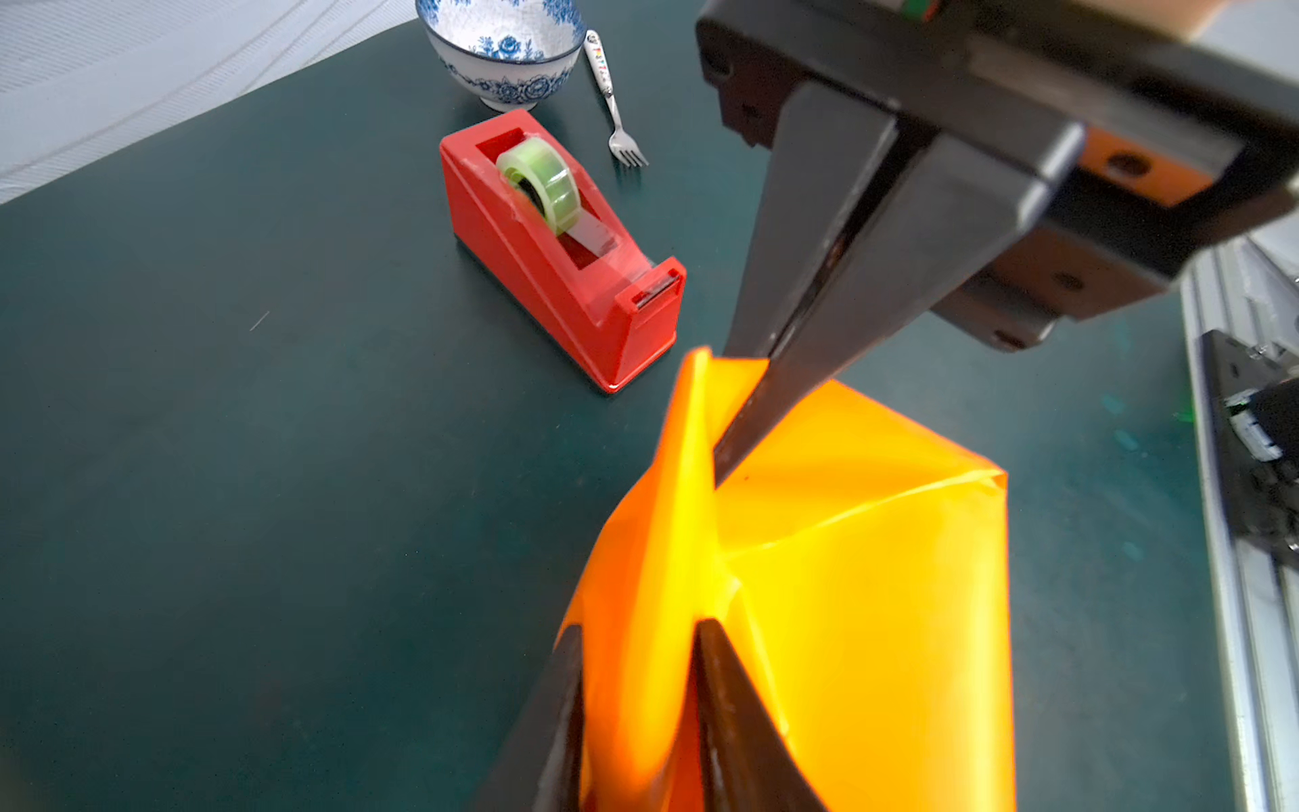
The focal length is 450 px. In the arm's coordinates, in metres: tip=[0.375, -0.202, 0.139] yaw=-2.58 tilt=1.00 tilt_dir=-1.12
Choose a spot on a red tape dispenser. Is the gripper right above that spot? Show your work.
Red tape dispenser: at (562, 259)
Where the gripper would land: (639, 652)
Offset right in the image ~ -0.027 m
Offset up in the image ~ 0.175 m
Image right, in the arm's axes = (cos(yaw), sin(yaw)) = (cos(-2.58), sin(-2.58)) = (-0.846, -0.533)
Image up, in the arm's axes = (-sin(yaw), cos(yaw)) = (0.533, -0.846)
Move = offset right * image right + offset up * image up = -0.027 * (-0.846, -0.533) + 0.175 * (0.533, -0.846) = (0.116, -0.134) m
Target = tip + move = (0.375, -0.202) + (0.116, -0.134) = (0.491, -0.336) m
Distance to move = sqrt(0.116**2 + (-0.134)**2) = 0.177 m
Lined up (within 0.02 m)? 0.177 >= 0.02, so no
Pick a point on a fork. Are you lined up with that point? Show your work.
Fork: at (614, 112)
Where the gripper would land: (639, 652)
Offset right in the image ~ 0.001 m
Offset up in the image ~ 0.383 m
Image right, in the arm's axes = (cos(yaw), sin(yaw)) = (cos(-2.58), sin(-2.58)) = (-0.846, -0.533)
Image up, in the arm's axes = (-sin(yaw), cos(yaw)) = (0.533, -0.846)
Move = offset right * image right + offset up * image up = 0.001 * (-0.846, -0.533) + 0.383 * (0.533, -0.846) = (0.203, -0.325) m
Target = tip + move = (0.375, -0.202) + (0.203, -0.325) = (0.578, -0.527) m
Distance to move = sqrt(0.203**2 + (-0.325)**2) = 0.383 m
Lined up (within 0.02 m)? 0.383 >= 0.02, so no
